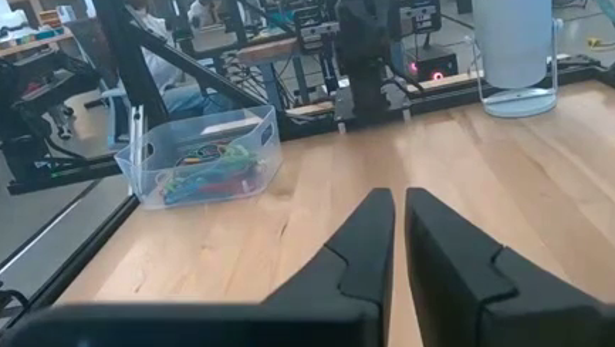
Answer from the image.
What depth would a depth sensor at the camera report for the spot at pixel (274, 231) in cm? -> Looks like 51.3 centimetres.
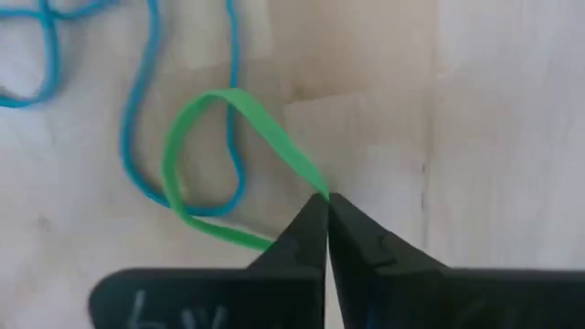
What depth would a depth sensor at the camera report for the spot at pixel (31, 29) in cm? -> Looks like 8.4 centimetres.
